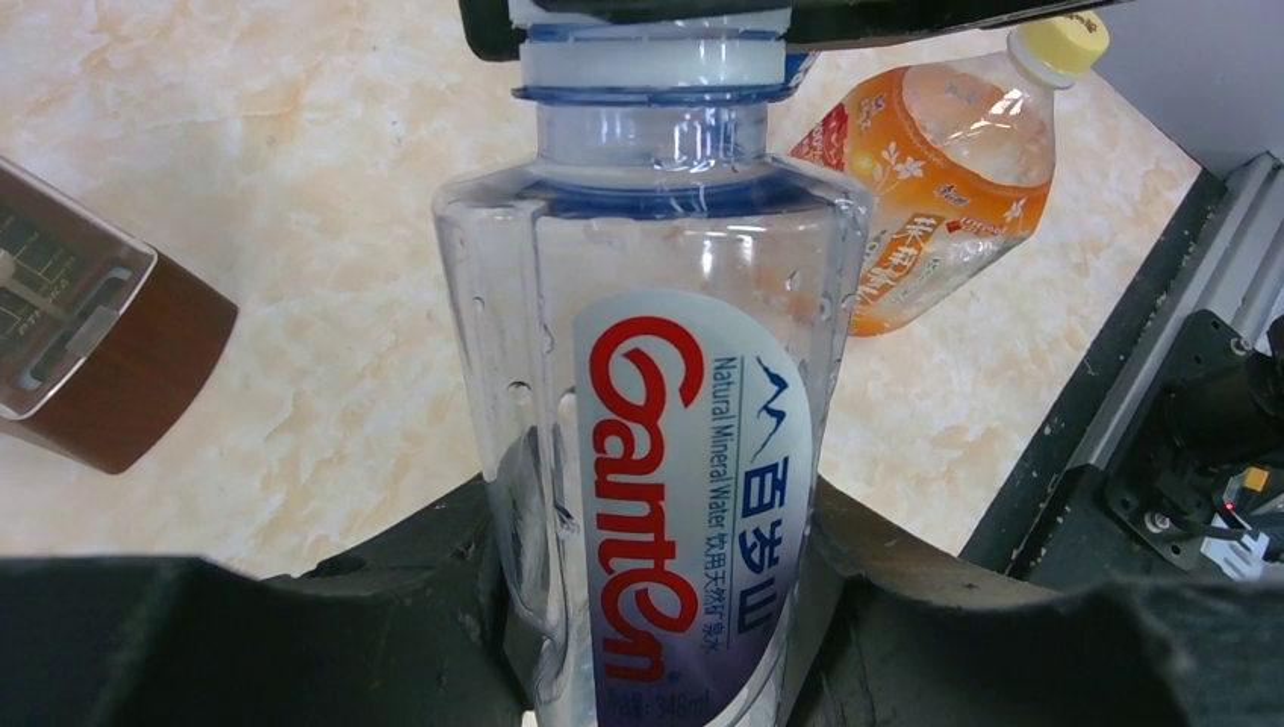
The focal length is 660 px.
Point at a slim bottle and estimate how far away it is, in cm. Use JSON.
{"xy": [938, 132], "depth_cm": 27.0}
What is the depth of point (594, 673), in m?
0.084
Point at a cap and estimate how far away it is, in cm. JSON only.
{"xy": [1068, 41], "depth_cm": 23.8}
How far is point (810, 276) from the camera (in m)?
0.068
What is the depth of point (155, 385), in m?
0.280
